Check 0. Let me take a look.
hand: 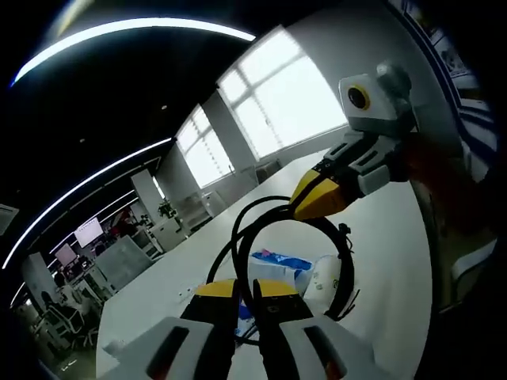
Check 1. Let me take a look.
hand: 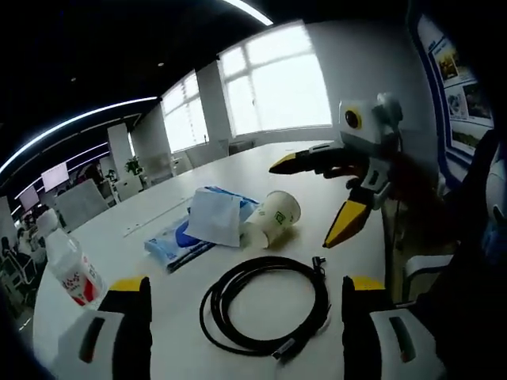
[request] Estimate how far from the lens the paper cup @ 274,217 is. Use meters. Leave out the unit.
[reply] 0.25
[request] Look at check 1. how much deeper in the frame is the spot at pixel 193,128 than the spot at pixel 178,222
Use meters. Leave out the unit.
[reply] 3.15
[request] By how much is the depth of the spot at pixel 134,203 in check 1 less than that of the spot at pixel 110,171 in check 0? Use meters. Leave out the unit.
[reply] 2.99
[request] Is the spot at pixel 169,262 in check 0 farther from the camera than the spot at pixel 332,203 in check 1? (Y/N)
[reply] Y
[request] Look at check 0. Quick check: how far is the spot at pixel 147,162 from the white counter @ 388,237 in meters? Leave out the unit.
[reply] 6.40
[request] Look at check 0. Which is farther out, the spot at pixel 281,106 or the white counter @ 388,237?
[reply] spot at pixel 281,106
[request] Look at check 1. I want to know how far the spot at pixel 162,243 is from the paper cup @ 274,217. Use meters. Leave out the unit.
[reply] 0.22
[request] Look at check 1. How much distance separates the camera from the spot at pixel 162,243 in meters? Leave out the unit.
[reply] 0.29
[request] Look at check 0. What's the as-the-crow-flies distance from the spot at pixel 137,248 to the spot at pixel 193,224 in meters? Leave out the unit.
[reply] 1.51
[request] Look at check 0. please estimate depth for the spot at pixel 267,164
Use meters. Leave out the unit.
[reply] 2.55
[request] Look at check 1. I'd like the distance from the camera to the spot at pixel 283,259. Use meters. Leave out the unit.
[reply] 0.21
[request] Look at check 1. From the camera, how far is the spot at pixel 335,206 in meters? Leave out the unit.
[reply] 0.33
